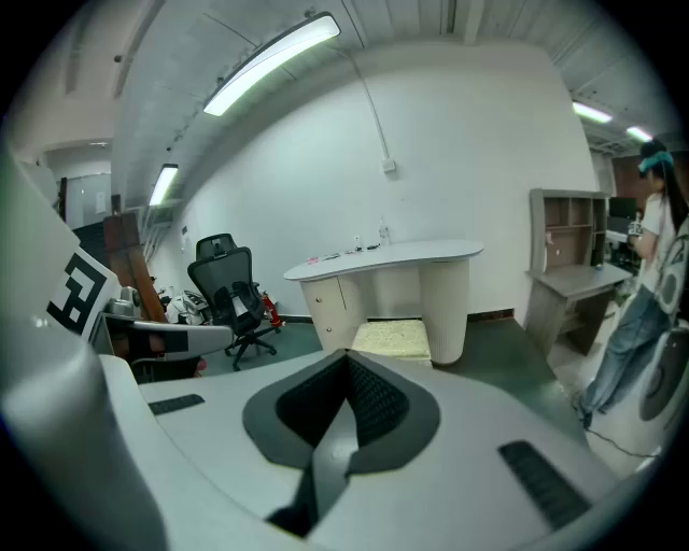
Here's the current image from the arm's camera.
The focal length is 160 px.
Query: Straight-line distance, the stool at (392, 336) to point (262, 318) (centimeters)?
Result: 118.3 cm
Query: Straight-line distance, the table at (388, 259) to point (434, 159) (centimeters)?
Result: 83.6 cm
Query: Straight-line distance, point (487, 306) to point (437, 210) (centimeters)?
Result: 90.0 cm
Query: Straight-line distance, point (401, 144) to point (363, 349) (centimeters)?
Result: 133.3 cm
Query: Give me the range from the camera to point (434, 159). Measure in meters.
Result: 0.916 m
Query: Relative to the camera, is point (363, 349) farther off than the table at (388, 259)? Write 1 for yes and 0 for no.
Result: 0
